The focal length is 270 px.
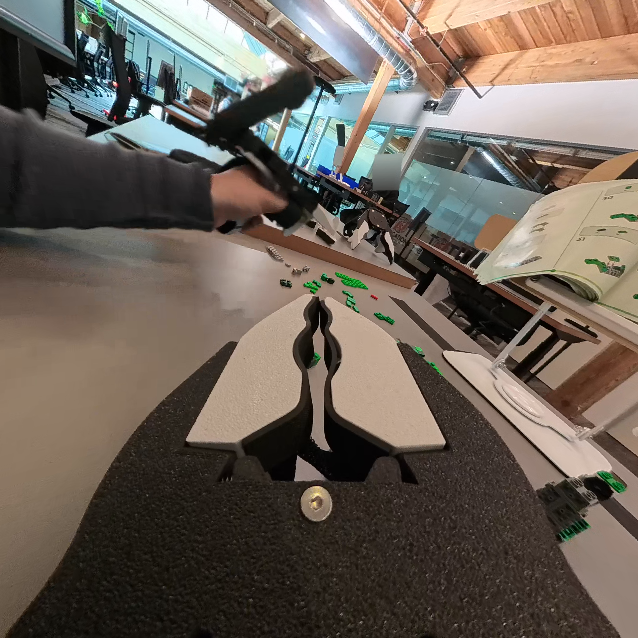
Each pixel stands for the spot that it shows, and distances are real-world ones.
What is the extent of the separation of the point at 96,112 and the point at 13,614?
17.573ft

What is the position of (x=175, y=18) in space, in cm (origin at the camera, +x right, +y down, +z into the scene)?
(-260.8, -546.7, 486.9)

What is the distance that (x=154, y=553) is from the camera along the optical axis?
0.043 m

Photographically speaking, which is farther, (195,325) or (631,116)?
(631,116)

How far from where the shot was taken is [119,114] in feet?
7.661

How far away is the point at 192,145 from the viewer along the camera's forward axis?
3.177 feet

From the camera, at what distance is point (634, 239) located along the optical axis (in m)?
0.311

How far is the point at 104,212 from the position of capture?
226 mm

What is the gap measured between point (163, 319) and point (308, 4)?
569.7 cm

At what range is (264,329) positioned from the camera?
101mm

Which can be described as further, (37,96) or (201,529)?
(37,96)

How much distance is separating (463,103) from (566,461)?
238.84 inches

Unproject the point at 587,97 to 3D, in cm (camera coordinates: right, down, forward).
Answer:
(317.1, -260.7, 315.5)

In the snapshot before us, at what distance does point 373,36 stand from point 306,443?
18.027ft

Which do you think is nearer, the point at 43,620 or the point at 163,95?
the point at 43,620

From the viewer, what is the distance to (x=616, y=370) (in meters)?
1.738

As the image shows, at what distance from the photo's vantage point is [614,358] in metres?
1.757
